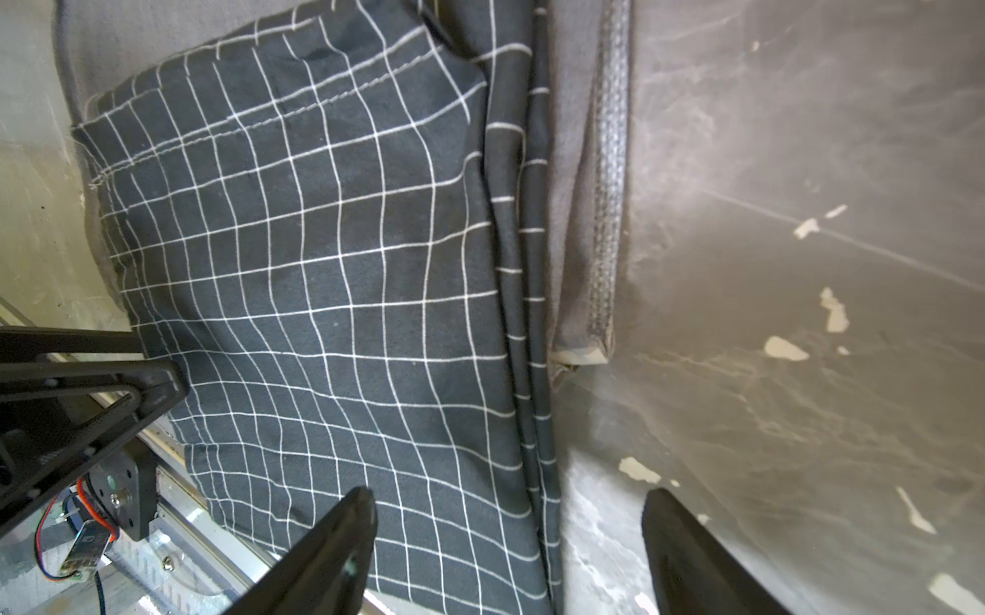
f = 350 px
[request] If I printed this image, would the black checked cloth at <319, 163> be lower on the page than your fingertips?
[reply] No.
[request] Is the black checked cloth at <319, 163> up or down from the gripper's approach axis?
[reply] Shift up.
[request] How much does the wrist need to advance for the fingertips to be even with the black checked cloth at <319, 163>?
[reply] Around 63 mm to go.
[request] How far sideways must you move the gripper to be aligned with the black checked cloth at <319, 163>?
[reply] 63 mm to the left, roughly.
